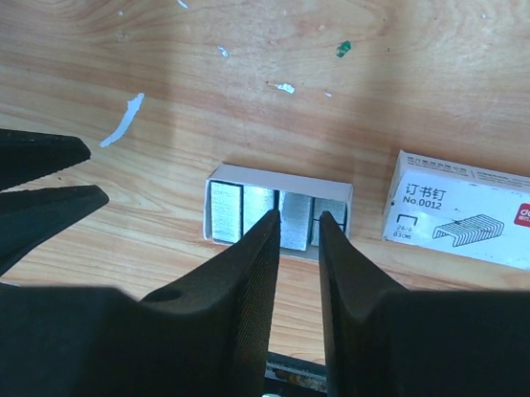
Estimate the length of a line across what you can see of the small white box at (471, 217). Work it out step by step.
Actual size ~ 3.2 cm
Edge pixels: (463, 255), (482, 168)
Size in pixels = sqrt((482 - 463)**2 + (255 - 168)**2) = 89 px
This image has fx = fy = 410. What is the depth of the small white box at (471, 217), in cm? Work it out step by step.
Depth = focal length * actual size / size in pixels = 410 * 3.2 / 89 = 14.7 cm
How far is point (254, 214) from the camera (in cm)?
15.9
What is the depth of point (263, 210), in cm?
15.7
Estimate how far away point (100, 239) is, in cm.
19.8
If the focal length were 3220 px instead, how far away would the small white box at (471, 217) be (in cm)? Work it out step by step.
Depth = focal length * actual size / size in pixels = 3220 * 3.2 / 89 = 115.8 cm
